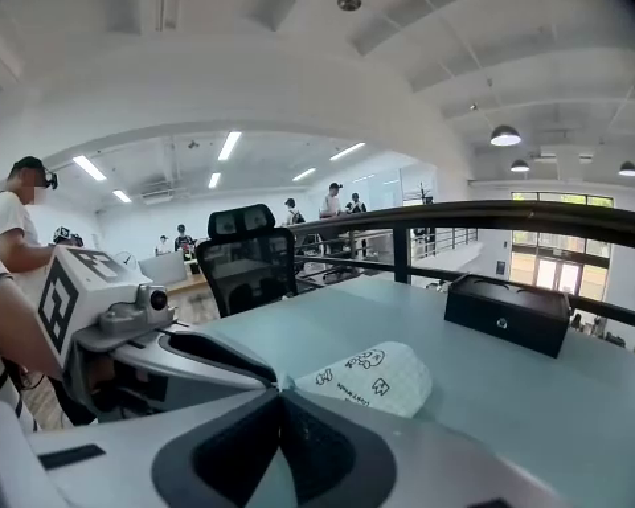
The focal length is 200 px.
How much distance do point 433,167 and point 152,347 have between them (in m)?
5.728

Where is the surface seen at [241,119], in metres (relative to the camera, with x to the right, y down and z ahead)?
(-0.734, -1.458, 1.890)

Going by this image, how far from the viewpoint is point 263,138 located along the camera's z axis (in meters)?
4.214

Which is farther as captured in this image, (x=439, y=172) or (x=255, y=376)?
(x=439, y=172)

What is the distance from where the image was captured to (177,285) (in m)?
1.202

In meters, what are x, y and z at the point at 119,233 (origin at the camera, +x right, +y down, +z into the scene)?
(-5.307, -0.830, 3.941)

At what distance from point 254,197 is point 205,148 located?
1816mm

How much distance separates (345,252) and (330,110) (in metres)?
1.991

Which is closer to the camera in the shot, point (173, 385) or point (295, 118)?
point (173, 385)

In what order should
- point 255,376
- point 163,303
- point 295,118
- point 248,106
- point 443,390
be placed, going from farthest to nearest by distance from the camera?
point 295,118, point 248,106, point 443,390, point 163,303, point 255,376

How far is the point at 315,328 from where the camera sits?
441 mm

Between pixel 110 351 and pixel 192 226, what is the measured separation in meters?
5.948

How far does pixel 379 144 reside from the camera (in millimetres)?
3206

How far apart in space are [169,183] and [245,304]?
568.0cm

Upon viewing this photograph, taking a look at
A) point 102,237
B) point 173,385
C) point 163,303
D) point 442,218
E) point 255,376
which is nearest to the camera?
point 173,385

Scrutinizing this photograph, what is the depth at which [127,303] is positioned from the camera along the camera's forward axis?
0.111 meters

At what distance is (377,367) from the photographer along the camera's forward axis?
0.203 metres

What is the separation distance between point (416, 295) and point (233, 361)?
0.573m

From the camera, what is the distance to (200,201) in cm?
505.5

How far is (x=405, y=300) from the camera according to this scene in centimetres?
54.6

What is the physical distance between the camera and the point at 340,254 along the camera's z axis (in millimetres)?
3120

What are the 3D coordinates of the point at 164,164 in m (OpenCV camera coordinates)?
(-3.627, -2.408, 4.006)

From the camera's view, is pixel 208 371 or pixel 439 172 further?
pixel 439 172
